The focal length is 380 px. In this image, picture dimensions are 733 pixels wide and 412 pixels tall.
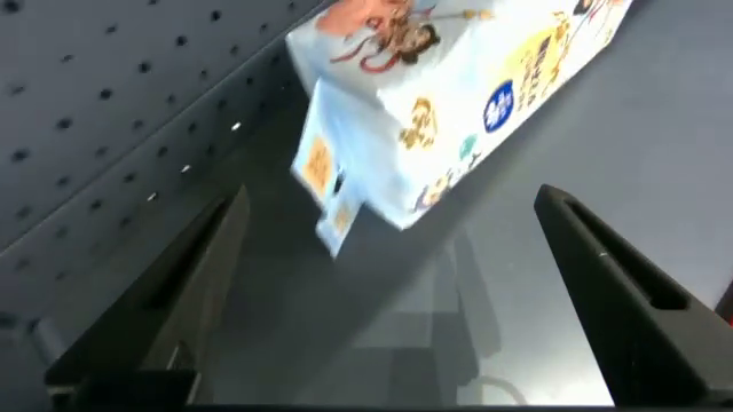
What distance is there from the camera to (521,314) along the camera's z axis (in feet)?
0.67

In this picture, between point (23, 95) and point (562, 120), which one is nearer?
point (23, 95)

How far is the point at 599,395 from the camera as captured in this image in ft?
0.58

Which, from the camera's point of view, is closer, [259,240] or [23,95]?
[23,95]

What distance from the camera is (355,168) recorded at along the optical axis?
190 millimetres

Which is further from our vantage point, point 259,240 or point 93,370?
point 259,240

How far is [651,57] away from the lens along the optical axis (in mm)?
272

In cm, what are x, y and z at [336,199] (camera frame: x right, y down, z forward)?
(-1.6, -0.6, 21.1)

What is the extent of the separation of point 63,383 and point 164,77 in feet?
0.71

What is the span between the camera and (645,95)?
0.26m

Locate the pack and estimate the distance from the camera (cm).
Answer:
[446, 103], 17.2 cm

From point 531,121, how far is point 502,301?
133 millimetres

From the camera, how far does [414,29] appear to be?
0.554 feet

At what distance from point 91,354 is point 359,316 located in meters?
0.17

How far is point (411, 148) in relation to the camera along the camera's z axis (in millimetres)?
175

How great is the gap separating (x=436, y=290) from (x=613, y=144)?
150 millimetres

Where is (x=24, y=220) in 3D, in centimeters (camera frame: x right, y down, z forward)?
(-20.3, 0.6, 22.4)

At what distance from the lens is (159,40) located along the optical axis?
0.713 ft
